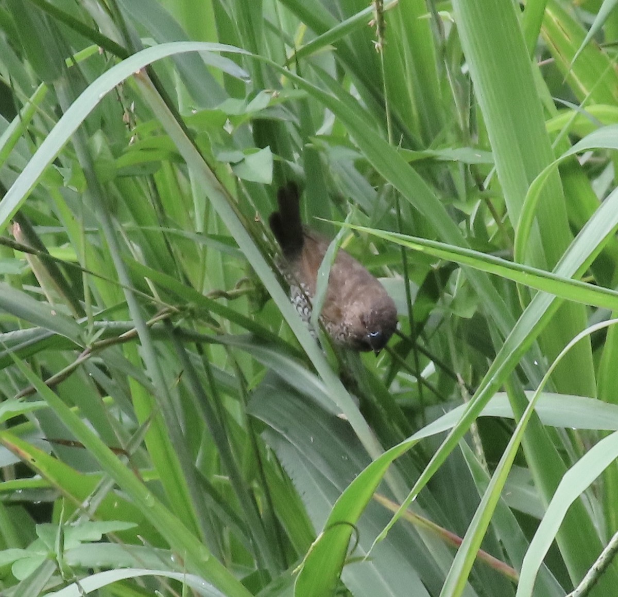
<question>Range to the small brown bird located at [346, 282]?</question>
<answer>53.5 cm</answer>
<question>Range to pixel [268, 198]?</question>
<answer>50.5 cm</answer>
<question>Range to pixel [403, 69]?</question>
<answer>52.4 cm</answer>
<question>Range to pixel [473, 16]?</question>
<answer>40.5 cm</answer>
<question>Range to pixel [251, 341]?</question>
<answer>48.9 cm</answer>
